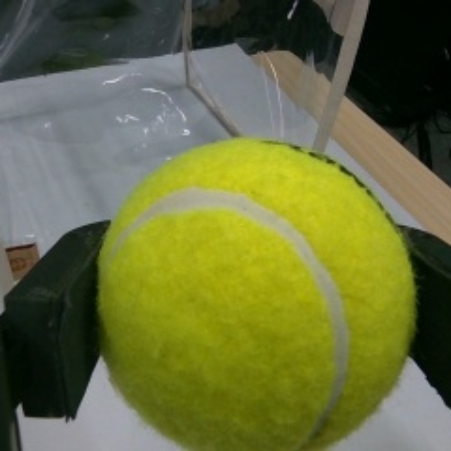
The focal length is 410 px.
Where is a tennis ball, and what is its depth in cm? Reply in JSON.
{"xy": [258, 282], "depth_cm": 6.3}
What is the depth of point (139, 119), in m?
0.413
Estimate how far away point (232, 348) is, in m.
0.064
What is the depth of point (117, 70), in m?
0.462
